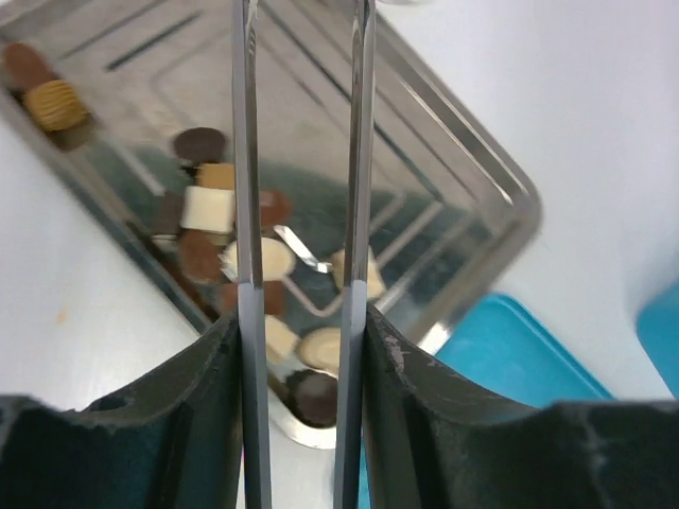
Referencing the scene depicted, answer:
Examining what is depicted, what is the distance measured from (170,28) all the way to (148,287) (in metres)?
0.183

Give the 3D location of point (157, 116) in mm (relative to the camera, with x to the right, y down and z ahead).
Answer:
(-120, -91, 294)

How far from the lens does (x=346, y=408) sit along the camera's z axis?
0.121 meters

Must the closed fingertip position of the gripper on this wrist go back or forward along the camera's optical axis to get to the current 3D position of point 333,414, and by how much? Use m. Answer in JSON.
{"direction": "forward", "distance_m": 0.122}

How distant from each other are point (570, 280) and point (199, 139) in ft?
0.953

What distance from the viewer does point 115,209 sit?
269 mm

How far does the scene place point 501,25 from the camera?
399 mm

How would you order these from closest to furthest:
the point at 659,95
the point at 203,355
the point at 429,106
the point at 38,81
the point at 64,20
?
the point at 203,355 < the point at 38,81 < the point at 64,20 < the point at 429,106 < the point at 659,95

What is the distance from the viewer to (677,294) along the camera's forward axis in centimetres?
36.3

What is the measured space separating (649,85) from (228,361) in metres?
0.488

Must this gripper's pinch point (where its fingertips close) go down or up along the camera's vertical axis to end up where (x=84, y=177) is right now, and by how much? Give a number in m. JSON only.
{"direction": "up", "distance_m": 0.066}

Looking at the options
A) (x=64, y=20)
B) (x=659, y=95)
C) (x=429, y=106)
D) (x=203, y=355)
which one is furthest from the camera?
(x=659, y=95)

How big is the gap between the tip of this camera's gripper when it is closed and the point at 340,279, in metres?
0.159

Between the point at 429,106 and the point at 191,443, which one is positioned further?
the point at 429,106

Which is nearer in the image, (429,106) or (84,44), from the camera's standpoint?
(84,44)

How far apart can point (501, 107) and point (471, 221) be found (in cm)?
10.5

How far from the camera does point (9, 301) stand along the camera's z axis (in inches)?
9.77

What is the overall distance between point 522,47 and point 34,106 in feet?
1.233

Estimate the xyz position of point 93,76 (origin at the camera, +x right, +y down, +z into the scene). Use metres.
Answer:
(-0.161, -0.116, 0.288)

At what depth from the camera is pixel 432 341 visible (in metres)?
0.313

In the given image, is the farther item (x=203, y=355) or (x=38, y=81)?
(x=38, y=81)

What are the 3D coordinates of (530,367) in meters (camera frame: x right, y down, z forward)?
(0.135, 0.080, 0.333)

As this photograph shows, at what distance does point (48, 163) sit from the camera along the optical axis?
10.36 inches

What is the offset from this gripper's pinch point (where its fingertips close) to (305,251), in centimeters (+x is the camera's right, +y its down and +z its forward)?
(-1.2, -2.1, 15.6)

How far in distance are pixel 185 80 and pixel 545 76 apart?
0.297 m

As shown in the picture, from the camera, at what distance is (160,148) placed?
11.41 inches

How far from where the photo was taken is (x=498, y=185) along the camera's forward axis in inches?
14.18
